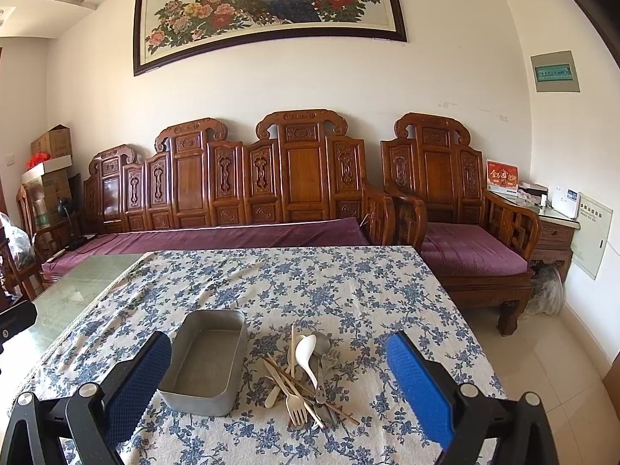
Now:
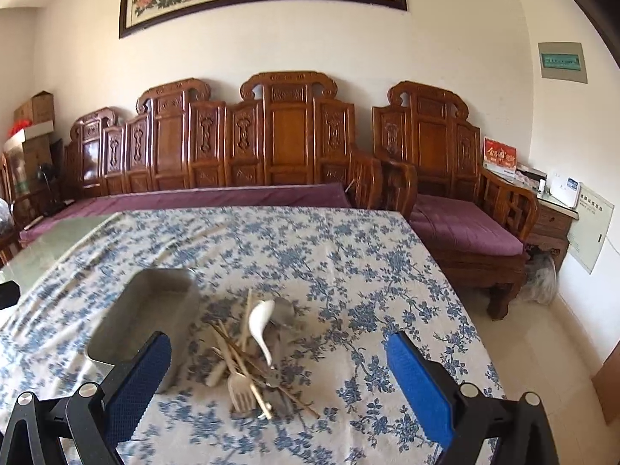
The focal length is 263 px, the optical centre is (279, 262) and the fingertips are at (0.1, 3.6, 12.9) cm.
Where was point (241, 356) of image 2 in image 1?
[291, 382]
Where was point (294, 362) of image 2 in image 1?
[334, 384]
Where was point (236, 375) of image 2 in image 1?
[290, 397]
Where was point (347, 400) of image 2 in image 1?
[378, 410]
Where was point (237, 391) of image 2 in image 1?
[293, 409]
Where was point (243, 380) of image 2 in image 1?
[297, 400]
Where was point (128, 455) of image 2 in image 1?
out of view
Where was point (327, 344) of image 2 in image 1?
[359, 368]
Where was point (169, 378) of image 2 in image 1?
[230, 403]
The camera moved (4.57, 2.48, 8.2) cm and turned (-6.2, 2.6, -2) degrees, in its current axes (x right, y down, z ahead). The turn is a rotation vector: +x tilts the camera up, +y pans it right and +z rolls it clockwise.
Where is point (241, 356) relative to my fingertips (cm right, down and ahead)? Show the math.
Same point in image 1: (291, 382)
Lens distortion: too large to triangulate
Depth by eye ≈ 32.9 cm
Right of the camera ≈ -5.0 cm
Down from the camera ≈ 12.5 cm
Offset = (right, down, depth) - fingertips = (-5.0, 12.5, 32.9) - (0.1, 3.6, 12.9) = (-5.1, 8.9, 20.0) cm
Is that point where the fingertips would close? no
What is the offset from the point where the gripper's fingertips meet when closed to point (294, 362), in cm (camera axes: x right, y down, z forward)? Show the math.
Same point in image 1: (334, 384)
Lens distortion: too large to triangulate
Depth by eye ≈ 33.0 cm
Right of the camera ≈ 2.0 cm
Down from the camera ≈ 13.3 cm
Offset = (right, down, depth) - fingertips = (2.0, 13.3, 33.0) - (0.1, 3.6, 12.9) = (1.9, 9.7, 20.1) cm
Is that point where the fingertips would close? no
